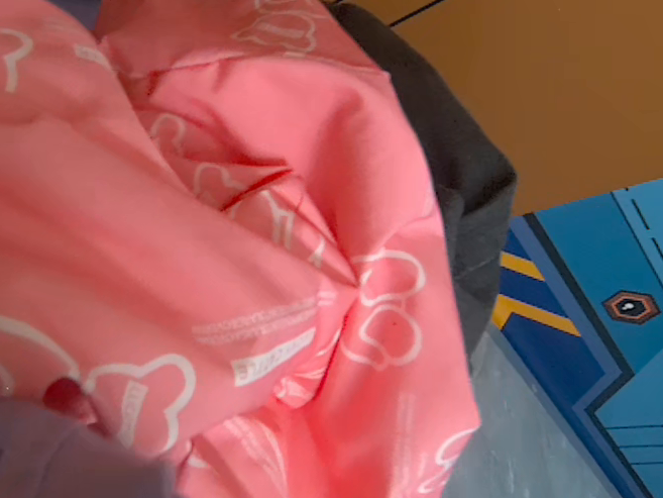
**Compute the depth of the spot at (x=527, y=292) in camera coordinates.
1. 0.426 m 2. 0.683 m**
2.

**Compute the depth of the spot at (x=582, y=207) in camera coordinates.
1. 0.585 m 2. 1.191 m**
1.

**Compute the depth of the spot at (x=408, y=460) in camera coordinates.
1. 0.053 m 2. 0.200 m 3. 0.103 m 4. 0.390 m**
2.

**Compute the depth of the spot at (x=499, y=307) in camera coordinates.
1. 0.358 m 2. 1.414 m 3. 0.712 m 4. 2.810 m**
3.

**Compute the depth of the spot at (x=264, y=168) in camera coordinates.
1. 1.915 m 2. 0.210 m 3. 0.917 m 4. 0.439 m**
2.

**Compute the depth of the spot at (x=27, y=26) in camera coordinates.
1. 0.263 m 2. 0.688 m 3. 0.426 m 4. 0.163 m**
4.

